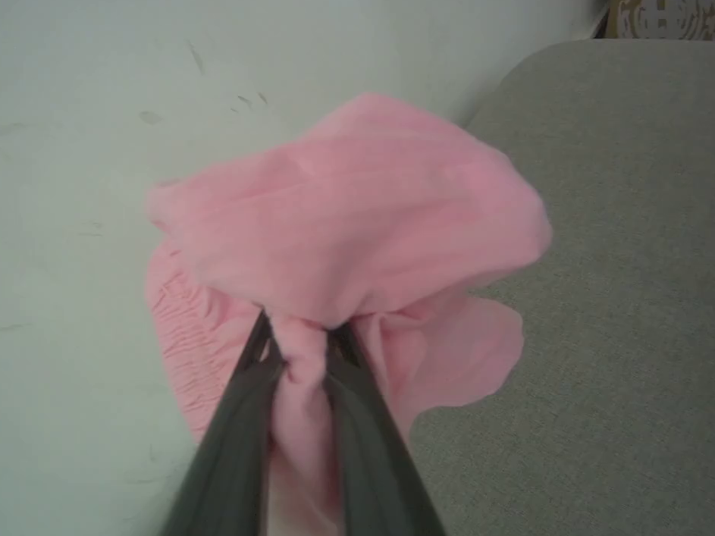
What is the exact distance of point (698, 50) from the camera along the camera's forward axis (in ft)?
1.524

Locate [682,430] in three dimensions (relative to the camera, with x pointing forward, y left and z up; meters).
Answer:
(0.278, -0.229, -0.115)

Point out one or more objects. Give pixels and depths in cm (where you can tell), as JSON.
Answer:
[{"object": "gathered waistband", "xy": [177, 327]}, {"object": "garment", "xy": [355, 221]}, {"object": "grey cushion", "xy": [650, 298], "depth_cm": 32.9}]

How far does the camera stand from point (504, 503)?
284 millimetres

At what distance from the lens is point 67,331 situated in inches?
11.88

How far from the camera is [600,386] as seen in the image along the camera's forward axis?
0.306m

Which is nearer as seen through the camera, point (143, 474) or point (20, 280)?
point (20, 280)

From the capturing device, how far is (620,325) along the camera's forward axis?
325 mm

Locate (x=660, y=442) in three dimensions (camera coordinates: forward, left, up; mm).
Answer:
(278, -213, -123)

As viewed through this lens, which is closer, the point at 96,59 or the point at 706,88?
the point at 96,59

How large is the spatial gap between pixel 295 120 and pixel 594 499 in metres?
0.418

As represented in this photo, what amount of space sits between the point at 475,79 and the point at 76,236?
65.8cm

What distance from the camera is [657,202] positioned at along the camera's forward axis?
371mm

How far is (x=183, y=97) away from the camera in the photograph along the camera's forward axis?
29.5 cm

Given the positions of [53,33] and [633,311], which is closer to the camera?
[53,33]

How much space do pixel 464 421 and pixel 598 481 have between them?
9.6 centimetres

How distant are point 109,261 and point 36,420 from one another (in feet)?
0.566

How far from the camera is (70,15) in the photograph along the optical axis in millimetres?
214
